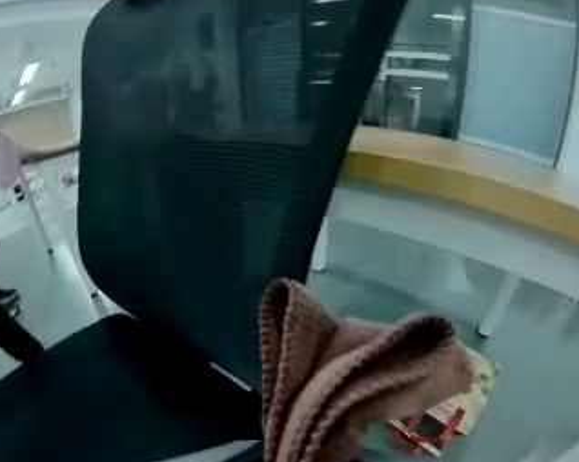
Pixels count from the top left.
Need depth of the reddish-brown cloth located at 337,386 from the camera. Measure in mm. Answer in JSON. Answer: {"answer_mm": 69}
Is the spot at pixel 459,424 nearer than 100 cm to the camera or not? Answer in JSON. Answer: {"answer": true}
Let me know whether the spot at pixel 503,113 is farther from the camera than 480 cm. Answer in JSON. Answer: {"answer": false}
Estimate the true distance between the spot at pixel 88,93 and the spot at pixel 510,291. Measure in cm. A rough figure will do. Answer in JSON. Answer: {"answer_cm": 136}
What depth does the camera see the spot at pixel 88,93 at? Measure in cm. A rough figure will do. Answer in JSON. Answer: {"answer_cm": 38}
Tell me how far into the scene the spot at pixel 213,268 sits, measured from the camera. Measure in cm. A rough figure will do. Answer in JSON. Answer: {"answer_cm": 25}
